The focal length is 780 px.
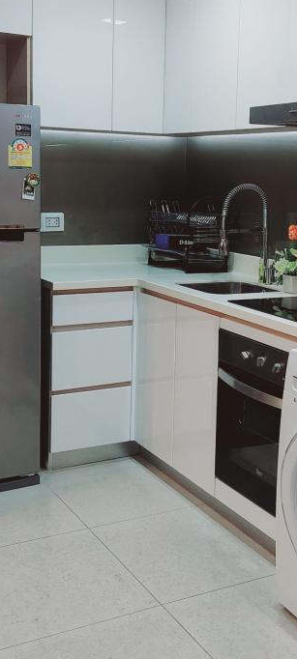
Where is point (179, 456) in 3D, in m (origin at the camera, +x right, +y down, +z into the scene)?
(0.13, 0.53, 3.31)

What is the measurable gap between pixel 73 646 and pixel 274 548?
2.73 feet

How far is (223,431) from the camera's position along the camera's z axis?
2956 mm

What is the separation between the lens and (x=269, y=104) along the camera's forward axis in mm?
3092

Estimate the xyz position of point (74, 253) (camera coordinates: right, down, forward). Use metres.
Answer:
(-0.38, -0.40, 4.05)

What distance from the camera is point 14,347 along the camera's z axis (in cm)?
328

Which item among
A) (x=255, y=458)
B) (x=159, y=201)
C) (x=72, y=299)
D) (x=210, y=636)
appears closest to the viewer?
(x=210, y=636)

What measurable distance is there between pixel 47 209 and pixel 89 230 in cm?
26

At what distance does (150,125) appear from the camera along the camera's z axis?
12.8 feet

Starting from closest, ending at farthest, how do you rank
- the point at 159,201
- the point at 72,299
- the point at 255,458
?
the point at 255,458, the point at 72,299, the point at 159,201

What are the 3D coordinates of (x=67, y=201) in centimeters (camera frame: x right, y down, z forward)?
(-42, -66, 400)

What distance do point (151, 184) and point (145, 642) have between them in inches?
101

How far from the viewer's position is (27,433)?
3.39 m

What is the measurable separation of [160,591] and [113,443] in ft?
3.74

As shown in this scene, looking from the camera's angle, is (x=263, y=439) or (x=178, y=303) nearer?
(x=263, y=439)

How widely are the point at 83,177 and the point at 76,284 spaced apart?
0.89 meters

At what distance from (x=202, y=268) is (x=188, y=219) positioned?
0.94ft

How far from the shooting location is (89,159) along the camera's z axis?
402 centimetres

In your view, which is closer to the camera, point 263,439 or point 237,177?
point 263,439

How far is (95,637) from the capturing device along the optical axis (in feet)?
7.70

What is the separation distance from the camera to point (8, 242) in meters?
3.18

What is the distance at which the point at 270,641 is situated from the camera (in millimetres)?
2324
